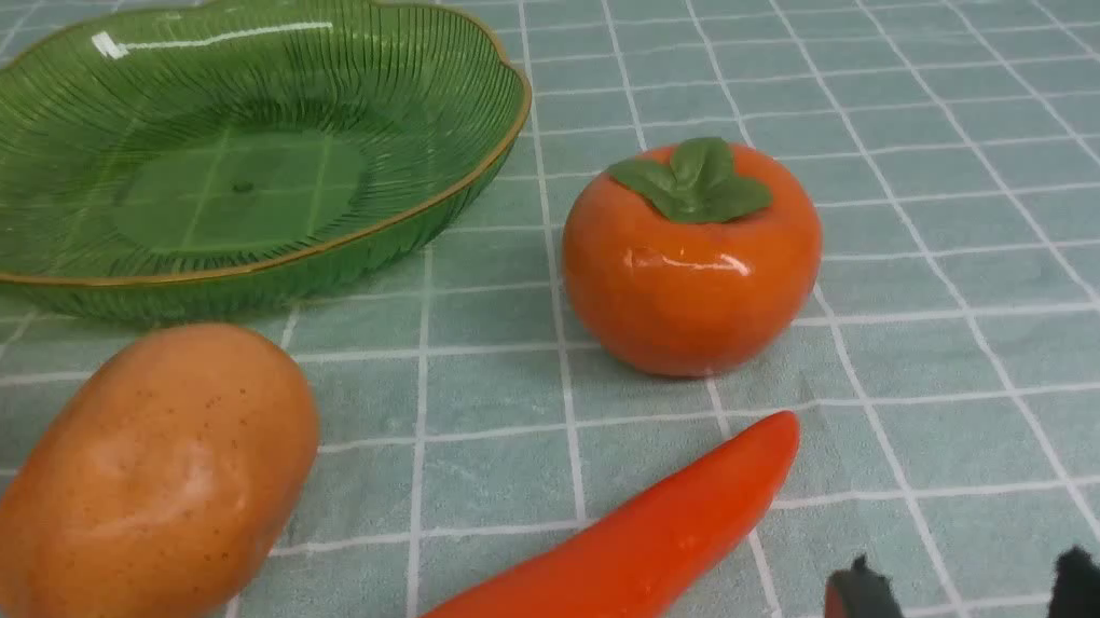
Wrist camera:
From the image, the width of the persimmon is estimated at 84 mm.
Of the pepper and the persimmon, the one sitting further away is the persimmon.
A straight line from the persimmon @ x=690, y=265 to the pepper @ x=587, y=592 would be 106 mm long.
